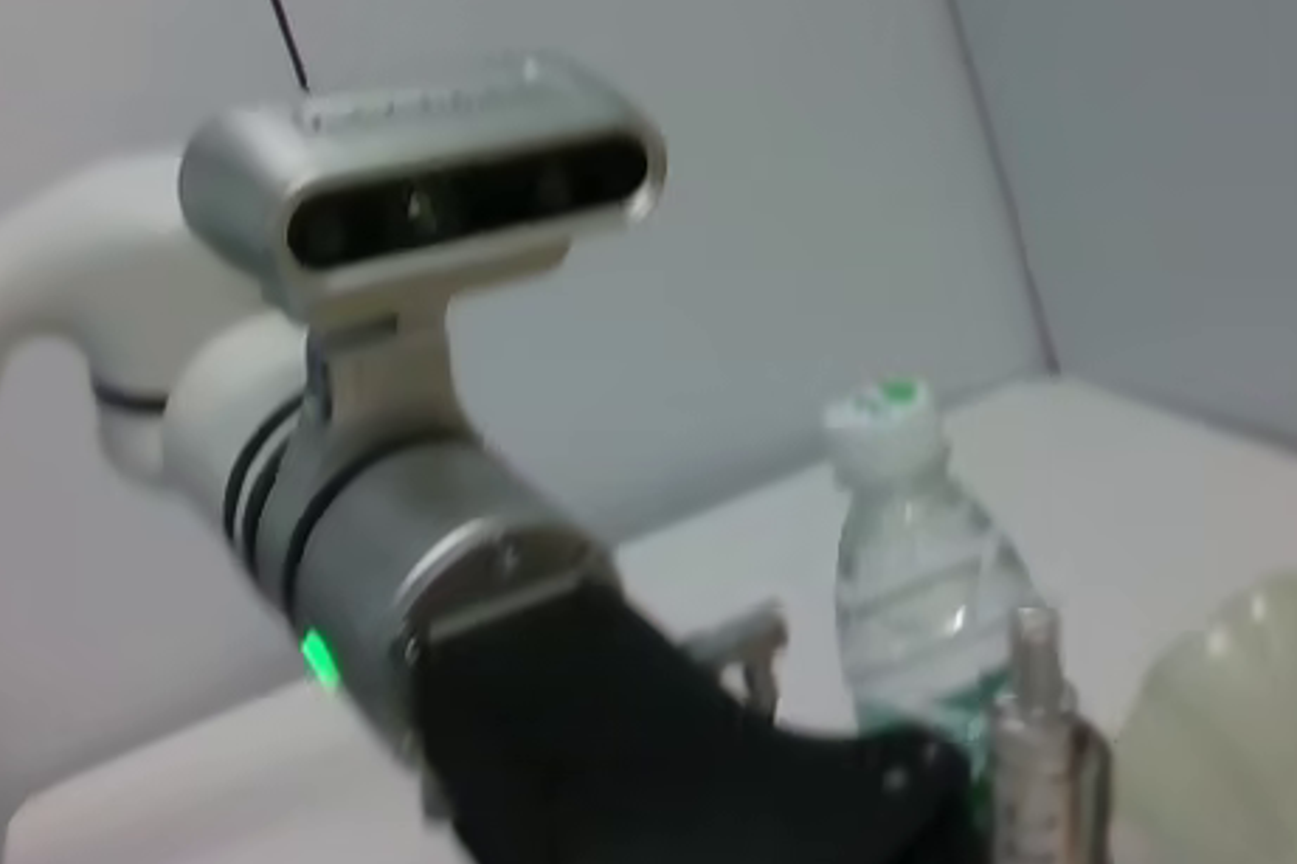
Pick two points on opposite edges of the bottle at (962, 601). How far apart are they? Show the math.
Real span ≈ 5.4 cm
Endpoints: (836, 609), (1035, 597)
Apparent span = √((1035 − 836)² + (609 − 597)²) = 199 px
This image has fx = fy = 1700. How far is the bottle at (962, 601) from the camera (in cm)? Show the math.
Distance = focal length × real span ÷ apparent span = 1700 × 5.4 ÷ 199 = 46.1 cm
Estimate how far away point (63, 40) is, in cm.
81.1
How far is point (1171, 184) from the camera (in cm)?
80.7
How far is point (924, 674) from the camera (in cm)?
45.5
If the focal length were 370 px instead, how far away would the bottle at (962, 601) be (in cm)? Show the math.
Distance = focal length × real span ÷ apparent span = 370 × 5.4 ÷ 199 = 10.0 cm
